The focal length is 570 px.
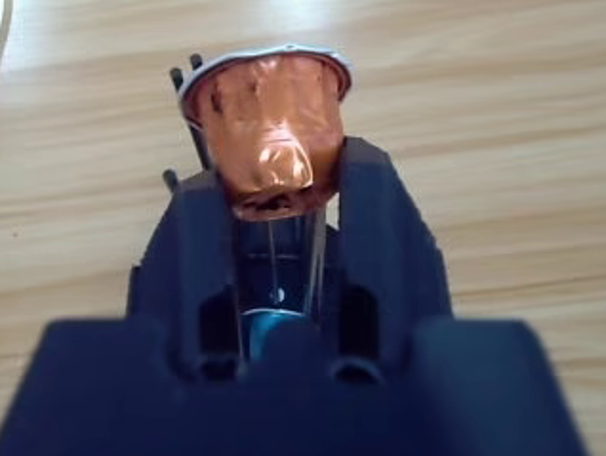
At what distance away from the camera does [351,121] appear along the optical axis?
0.39 metres

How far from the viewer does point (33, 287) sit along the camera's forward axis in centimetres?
34.4

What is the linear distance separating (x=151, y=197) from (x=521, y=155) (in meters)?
0.25

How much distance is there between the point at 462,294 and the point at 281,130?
0.871ft

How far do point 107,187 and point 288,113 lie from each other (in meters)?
0.29

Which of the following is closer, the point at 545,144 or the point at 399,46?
the point at 545,144

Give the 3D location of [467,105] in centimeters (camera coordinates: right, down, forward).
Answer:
(11.5, -8.6, 39.6)

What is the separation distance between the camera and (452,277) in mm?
350

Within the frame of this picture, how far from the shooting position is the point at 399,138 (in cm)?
38.5

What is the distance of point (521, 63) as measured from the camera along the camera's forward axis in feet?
1.34

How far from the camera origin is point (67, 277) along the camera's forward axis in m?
0.35

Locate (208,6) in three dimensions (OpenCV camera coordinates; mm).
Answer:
(-73, -172, 426)

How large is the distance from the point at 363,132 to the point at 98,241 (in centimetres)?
18.9

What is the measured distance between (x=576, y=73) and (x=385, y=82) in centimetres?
13.7

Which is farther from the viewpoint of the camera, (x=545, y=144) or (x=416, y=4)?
(x=416, y=4)

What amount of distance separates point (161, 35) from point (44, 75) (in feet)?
0.29

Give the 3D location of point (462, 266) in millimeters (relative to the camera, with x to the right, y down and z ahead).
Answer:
(97, 23, 353)

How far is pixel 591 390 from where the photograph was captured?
32.9 cm

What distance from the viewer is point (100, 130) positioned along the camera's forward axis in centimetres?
38.5

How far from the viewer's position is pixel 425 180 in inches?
14.72
